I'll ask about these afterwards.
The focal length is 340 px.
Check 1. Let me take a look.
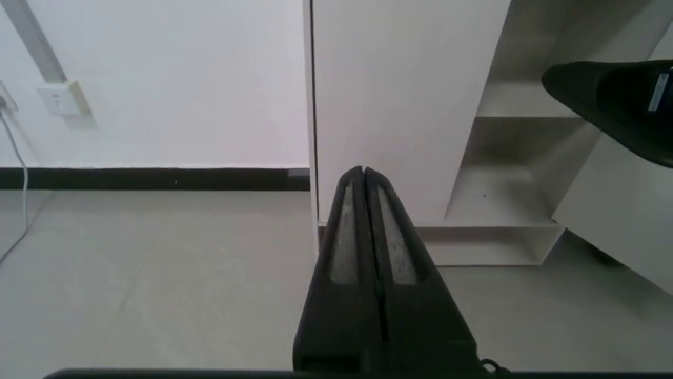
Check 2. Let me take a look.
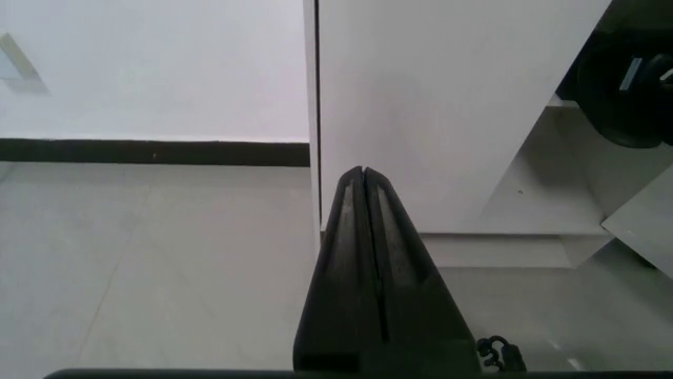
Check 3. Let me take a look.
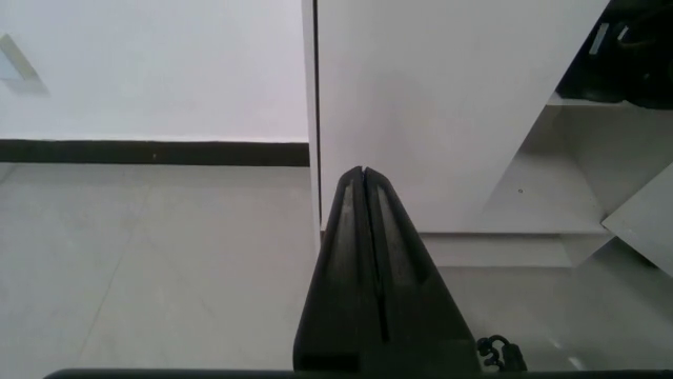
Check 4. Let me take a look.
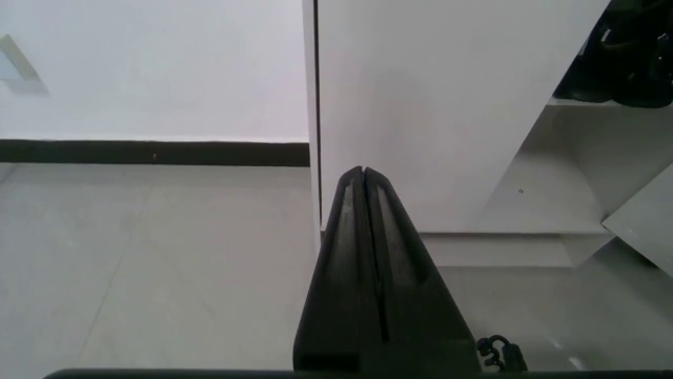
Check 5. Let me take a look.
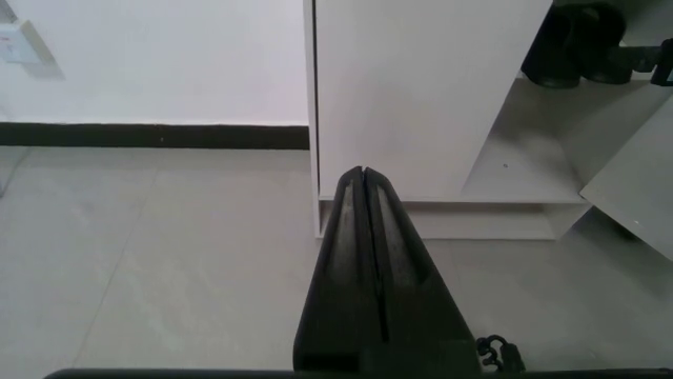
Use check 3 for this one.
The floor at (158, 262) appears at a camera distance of 58 centimeters.
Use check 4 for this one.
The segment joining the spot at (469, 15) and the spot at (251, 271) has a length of 48 centimeters.
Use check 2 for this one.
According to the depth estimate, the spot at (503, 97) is 32 centimeters from the camera.
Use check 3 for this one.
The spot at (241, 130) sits 65 centimeters from the camera.
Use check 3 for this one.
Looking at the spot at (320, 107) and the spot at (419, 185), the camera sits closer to the spot at (320, 107).
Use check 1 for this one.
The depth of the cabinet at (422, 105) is 45 centimeters.
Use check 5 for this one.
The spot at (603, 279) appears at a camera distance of 60 centimeters.
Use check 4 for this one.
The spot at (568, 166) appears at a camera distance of 55 centimeters.
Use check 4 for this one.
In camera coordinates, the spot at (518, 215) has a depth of 51 centimeters.
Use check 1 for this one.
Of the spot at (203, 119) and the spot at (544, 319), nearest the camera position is the spot at (544, 319).
